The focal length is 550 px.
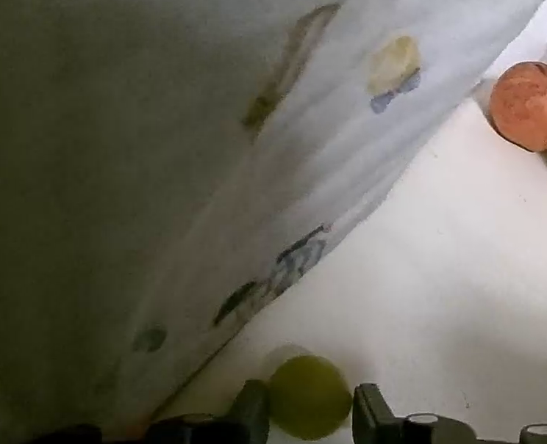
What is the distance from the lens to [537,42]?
0.38m

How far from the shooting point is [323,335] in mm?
193

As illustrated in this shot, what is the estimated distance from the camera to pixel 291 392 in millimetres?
156

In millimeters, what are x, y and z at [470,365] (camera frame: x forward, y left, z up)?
(201, -78, -56)

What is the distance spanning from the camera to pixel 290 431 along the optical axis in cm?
15.8

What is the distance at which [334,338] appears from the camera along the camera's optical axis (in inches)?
7.61

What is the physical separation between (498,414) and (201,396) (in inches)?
4.41

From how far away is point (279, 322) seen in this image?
0.19m

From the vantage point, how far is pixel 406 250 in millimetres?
241

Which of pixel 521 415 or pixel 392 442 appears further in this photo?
pixel 521 415

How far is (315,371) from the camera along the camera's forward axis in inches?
6.27

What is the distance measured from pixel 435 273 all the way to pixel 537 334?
0.06 m

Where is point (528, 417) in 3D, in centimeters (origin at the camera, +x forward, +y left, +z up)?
(18.8, -10.1, -7.6)

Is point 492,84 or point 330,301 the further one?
point 492,84

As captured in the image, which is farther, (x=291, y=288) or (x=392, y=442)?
(x=291, y=288)

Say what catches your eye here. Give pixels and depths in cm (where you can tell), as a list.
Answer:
- small green round fruit (310,396): 15.6 cm
- hanging printed cloth (82,86)
- white table (420,270): 23.3 cm

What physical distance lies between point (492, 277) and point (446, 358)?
0.06 m

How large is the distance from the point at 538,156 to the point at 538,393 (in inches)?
8.29
